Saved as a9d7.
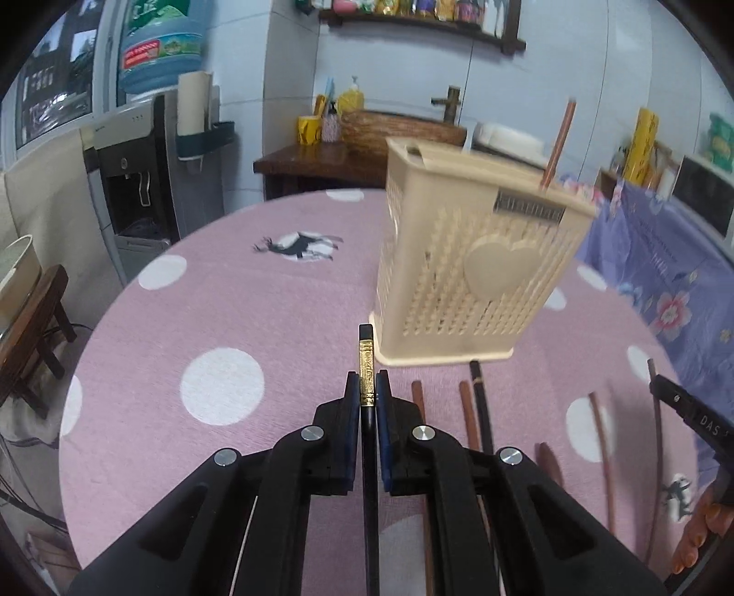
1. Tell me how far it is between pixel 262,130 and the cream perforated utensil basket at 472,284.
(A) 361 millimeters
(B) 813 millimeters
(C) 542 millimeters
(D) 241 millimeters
(B)
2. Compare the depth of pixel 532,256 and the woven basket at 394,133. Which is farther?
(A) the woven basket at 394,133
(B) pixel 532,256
(A)
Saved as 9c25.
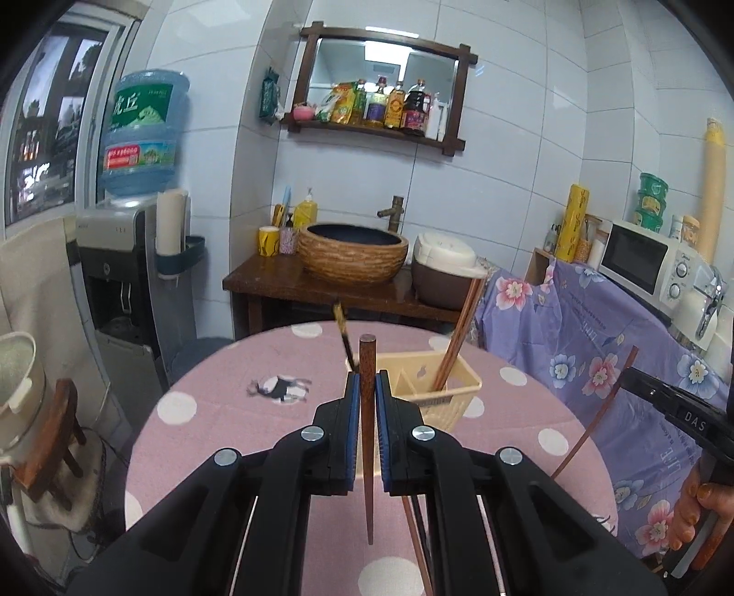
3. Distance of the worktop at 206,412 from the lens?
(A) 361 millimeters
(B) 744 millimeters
(A)
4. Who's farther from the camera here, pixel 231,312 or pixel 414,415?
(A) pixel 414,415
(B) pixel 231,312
(B)
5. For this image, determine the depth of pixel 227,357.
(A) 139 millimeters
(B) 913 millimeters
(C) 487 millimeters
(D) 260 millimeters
(C)
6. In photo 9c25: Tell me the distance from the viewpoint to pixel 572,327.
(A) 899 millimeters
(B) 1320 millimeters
(A)
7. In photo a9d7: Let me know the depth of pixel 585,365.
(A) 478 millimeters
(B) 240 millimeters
(B)
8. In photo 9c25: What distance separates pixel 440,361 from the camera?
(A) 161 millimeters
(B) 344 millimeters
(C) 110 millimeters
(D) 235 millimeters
(B)
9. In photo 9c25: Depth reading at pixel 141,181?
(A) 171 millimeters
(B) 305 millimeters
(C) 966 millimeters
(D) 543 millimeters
(D)
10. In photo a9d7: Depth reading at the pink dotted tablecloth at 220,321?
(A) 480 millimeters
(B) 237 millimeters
(B)
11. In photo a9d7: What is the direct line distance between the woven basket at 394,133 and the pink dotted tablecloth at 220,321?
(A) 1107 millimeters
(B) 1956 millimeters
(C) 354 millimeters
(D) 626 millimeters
(D)
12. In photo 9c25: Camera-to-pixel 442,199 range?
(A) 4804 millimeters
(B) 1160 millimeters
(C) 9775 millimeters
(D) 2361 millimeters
(B)
